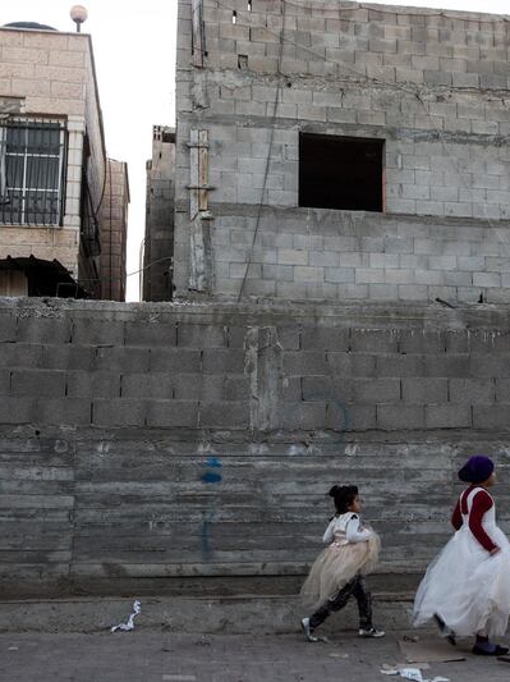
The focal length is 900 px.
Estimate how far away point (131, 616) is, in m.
7.150
